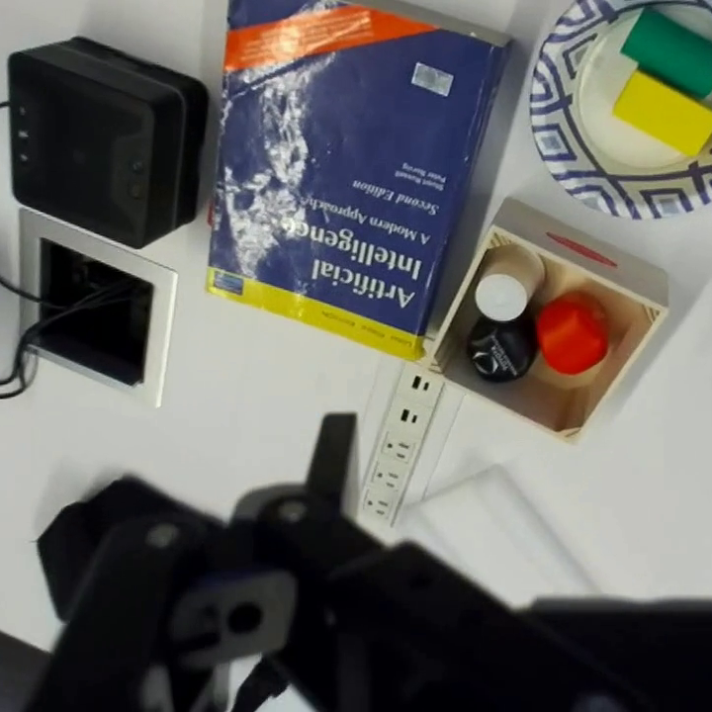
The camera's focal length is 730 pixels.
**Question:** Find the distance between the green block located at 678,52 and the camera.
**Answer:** 44.1 centimeters.

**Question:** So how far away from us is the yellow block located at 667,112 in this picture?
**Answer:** 45.5 centimeters.

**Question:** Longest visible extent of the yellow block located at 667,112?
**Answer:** 6.2 centimeters.

